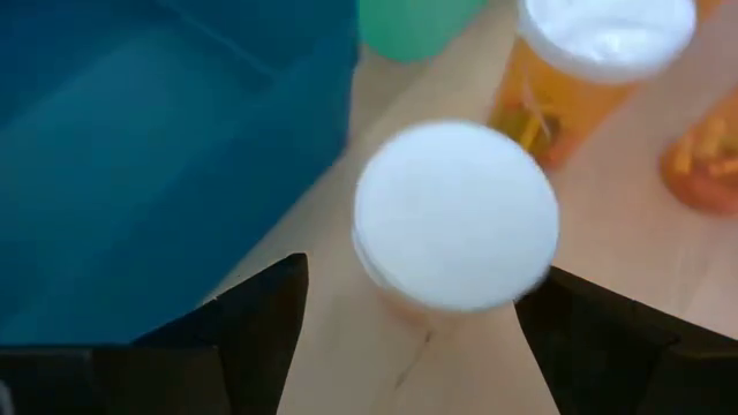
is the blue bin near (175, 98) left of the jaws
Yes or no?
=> yes
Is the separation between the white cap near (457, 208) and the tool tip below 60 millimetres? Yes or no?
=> yes
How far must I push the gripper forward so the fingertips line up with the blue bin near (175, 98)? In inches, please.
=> 3.9 inches
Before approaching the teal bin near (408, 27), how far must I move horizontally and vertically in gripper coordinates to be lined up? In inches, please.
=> 0.2 inches right, then 3.0 inches up
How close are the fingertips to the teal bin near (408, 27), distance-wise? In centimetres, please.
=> 11.6 centimetres
